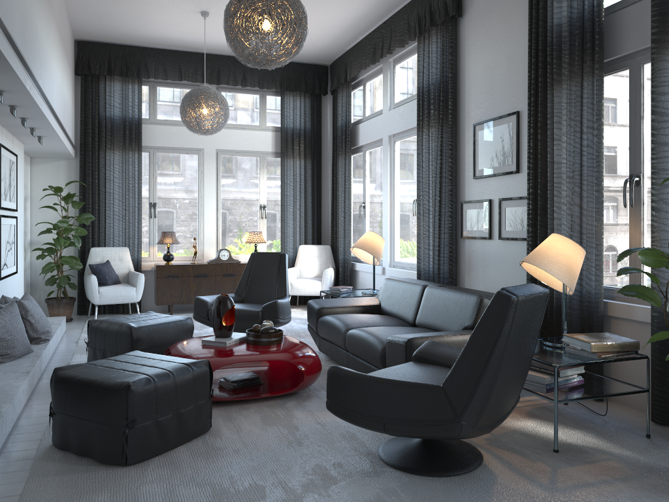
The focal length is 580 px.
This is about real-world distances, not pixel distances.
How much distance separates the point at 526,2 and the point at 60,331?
487 centimetres

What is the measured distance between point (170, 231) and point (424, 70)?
11.7 feet

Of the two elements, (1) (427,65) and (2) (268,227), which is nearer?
(1) (427,65)

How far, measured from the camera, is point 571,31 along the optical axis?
3.68m

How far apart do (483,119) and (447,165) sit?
56 cm

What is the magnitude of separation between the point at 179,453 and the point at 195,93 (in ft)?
13.3

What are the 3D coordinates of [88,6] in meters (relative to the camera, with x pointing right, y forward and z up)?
(-2.51, 5.91, 2.25)

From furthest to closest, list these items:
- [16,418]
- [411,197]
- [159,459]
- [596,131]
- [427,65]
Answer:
[411,197], [427,65], [596,131], [16,418], [159,459]

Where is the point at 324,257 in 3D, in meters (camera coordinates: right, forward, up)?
(-0.13, 7.69, -0.39)

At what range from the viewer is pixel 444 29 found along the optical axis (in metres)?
5.19

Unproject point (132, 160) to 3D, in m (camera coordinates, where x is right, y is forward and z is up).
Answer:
(-2.49, 7.12, 0.83)

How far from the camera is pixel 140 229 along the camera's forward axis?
282 inches

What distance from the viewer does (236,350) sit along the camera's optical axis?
3.56 m

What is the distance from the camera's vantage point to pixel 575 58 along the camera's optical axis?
3.67 metres

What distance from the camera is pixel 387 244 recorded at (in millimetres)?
6517

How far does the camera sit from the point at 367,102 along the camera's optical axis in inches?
282

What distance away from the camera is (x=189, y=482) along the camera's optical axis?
2395mm

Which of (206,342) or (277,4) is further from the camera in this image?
(206,342)

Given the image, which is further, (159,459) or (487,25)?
(487,25)

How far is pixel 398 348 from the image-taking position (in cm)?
333

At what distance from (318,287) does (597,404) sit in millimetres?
4141

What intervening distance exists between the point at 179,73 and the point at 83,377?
5.34 m

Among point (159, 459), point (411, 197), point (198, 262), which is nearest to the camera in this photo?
point (159, 459)
